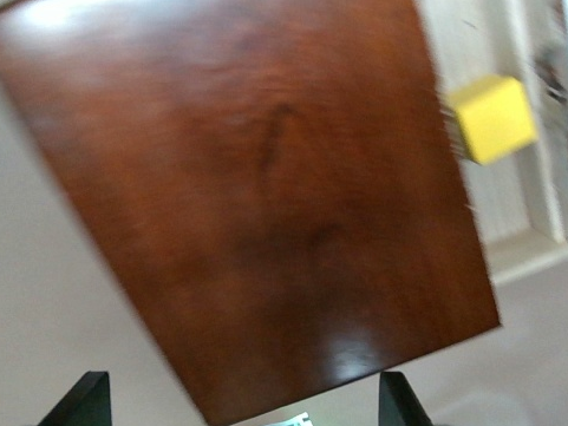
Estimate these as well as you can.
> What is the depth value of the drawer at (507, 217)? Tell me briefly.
46.4 centimeters from the camera.
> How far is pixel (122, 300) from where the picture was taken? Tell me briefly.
Roughly 56.5 centimeters.
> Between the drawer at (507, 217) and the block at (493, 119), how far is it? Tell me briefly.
~14.2 centimeters
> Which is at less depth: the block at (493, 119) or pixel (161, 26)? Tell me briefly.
Pixel (161, 26) is in front.
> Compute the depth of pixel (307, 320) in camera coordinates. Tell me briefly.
It's about 35.0 centimeters away.
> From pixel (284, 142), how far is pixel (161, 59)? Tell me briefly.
~9.1 centimeters
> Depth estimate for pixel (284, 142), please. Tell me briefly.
Approximately 29.7 centimeters.
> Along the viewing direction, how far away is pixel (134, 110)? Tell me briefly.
It's 28.1 centimeters away.
